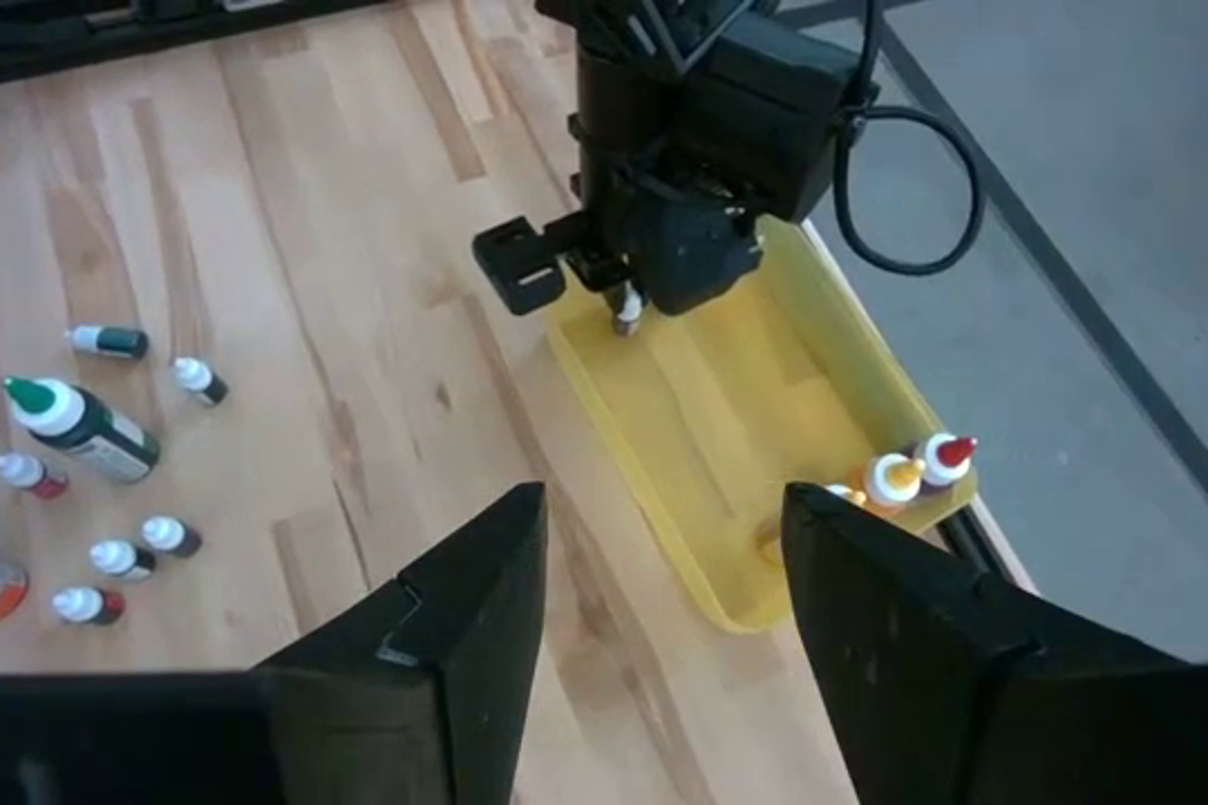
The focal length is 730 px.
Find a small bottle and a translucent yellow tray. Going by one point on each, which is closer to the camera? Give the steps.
Small bottle: at (25, 472), depth ≈ 41.5 cm
Translucent yellow tray: at (752, 394), depth ≈ 52.1 cm
Compare the depths: 41.5 < 52.1
Closer to the camera: small bottle
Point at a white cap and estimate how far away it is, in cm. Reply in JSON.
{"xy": [74, 602], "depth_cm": 38.7}
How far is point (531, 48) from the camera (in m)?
0.63
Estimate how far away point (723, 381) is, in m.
0.52
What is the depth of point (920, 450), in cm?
41.5
